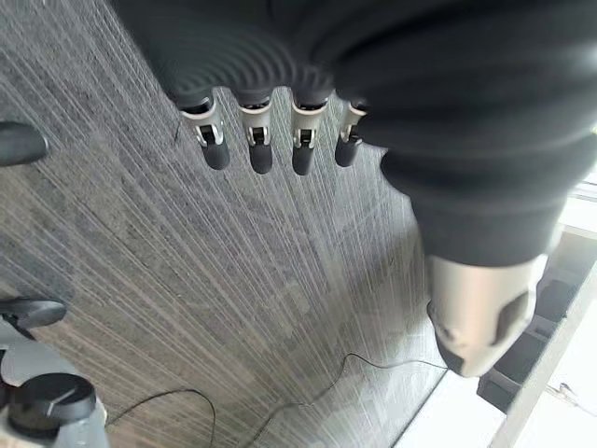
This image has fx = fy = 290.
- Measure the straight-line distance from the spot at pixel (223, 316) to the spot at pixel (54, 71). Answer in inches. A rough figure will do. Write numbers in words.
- Twenty-nine inches.
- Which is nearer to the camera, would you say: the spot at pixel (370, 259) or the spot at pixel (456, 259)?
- The spot at pixel (456, 259).
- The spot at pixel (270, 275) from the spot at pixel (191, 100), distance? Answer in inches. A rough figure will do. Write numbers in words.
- Thirty-seven inches.
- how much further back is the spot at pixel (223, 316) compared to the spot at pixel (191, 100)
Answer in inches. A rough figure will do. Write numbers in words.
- Thirty-three inches.
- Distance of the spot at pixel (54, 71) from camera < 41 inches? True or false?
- True.
